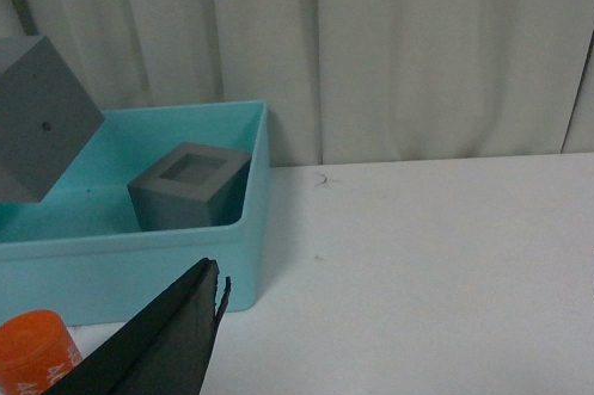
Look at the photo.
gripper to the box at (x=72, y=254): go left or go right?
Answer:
left
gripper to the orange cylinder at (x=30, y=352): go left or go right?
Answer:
left
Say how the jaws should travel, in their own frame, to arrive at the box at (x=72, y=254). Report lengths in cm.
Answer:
left by 22.1 centimeters, down by 17.3 centimeters, forward by 19.4 centimeters
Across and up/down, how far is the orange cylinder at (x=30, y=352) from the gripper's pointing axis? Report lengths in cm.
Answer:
left by 20.8 centimeters, down by 18.1 centimeters
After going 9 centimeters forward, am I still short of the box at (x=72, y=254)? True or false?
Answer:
true
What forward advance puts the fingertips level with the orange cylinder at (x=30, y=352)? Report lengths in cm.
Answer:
11.4 centimeters
